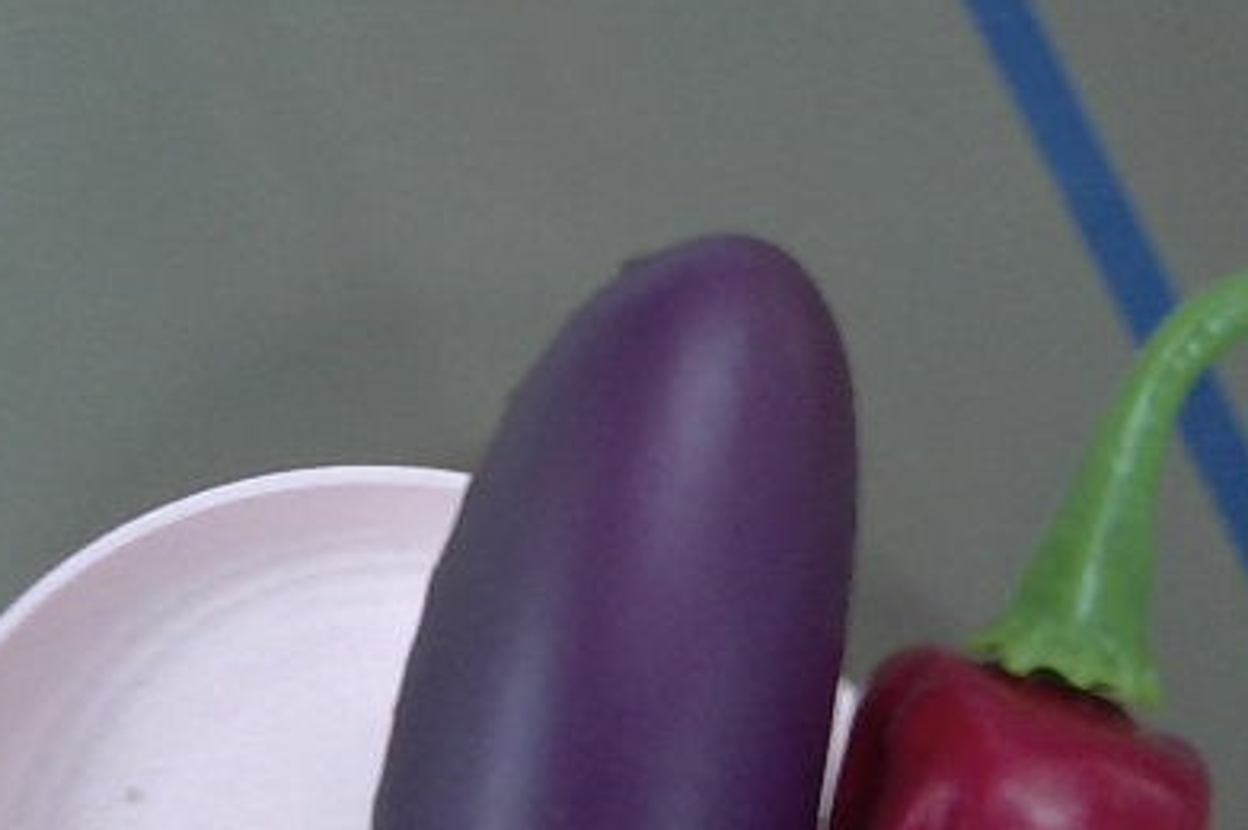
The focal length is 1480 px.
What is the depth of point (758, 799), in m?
0.126
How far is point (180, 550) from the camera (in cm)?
26.6
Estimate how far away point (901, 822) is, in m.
0.122
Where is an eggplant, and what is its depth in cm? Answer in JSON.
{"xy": [598, 799], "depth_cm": 12.2}
